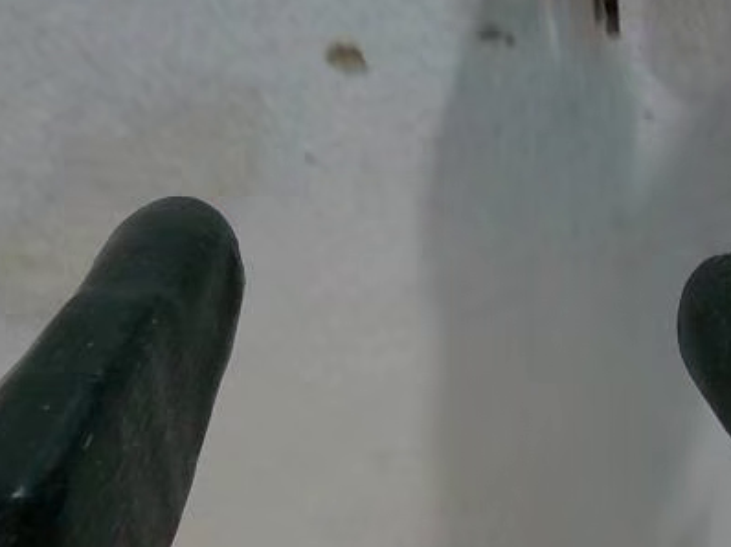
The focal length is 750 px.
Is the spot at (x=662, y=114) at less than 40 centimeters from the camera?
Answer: yes
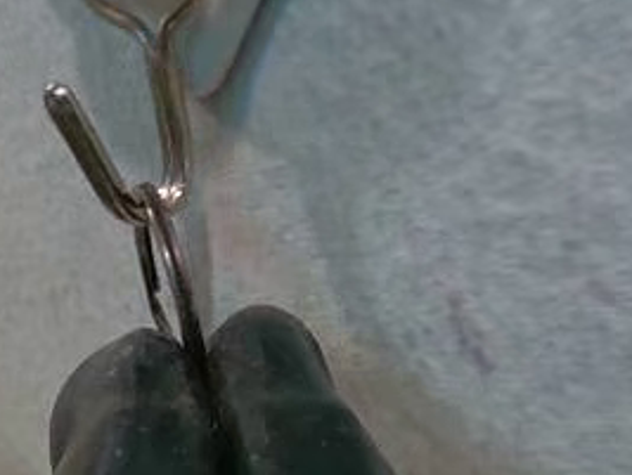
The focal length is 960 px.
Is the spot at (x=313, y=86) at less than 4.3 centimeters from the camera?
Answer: no
